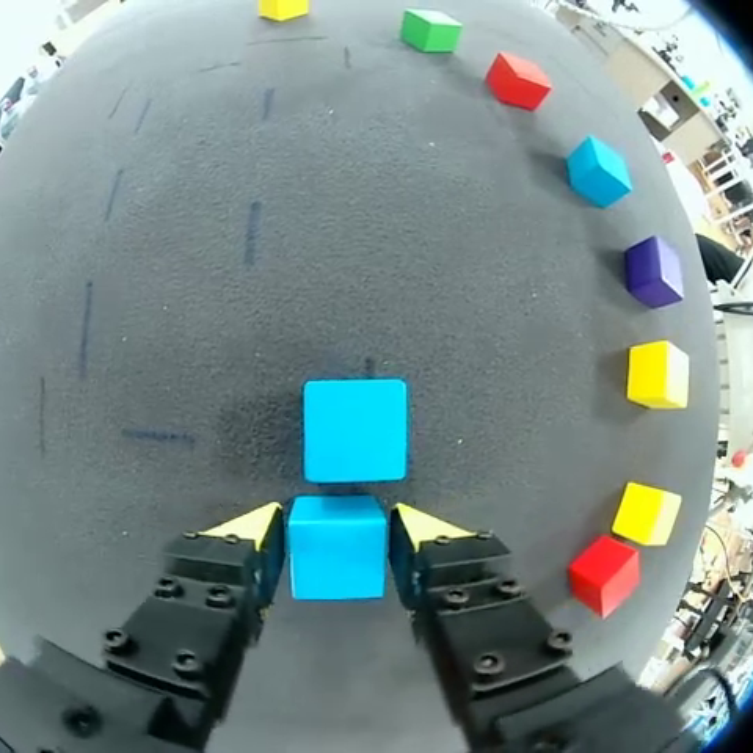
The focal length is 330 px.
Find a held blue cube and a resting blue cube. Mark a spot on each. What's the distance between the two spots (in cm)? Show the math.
Held blue cube: at (336, 549), depth: about 9.1 cm
Resting blue cube: at (356, 430), depth: about 9.6 cm
Gap in the image plane: about 3.7 cm
Depth gap = 9.6 - 9.1 = 0.5 cm
Straight-line distance = sqrt(gap in the image plane^2 + depth gap^2) = sqrt(3.7^2 + 0.5^2) = 3.7 cm
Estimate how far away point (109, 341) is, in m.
0.12
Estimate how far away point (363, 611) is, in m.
0.12
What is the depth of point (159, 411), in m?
0.12
